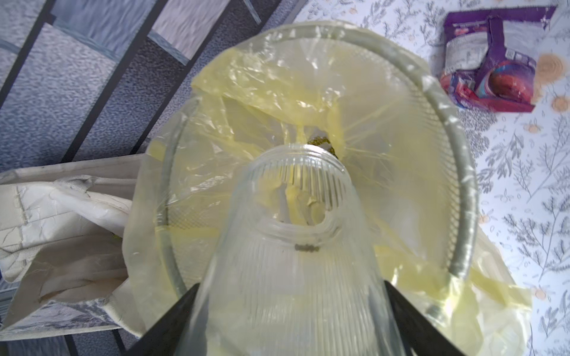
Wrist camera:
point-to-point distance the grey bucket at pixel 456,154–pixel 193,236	201 mm
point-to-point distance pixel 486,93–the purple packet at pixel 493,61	40 mm
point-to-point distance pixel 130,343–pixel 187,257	635 mm
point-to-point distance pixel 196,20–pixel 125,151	295 mm
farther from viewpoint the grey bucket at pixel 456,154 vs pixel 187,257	pixel 187,257
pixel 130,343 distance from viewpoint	554 mm
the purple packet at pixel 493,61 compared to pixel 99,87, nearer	the purple packet at pixel 493,61
